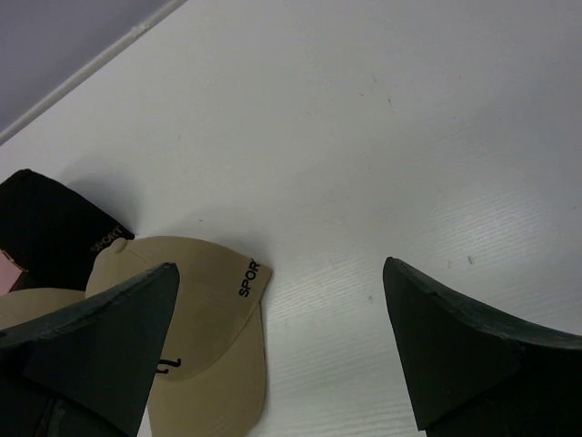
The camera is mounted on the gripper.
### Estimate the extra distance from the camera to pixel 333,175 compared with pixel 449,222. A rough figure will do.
Looks like 54 mm.

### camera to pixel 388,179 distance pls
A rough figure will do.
Maybe 341 mm.

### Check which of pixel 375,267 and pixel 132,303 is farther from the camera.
Farther: pixel 375,267

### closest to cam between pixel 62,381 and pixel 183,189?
Pixel 62,381, I think.

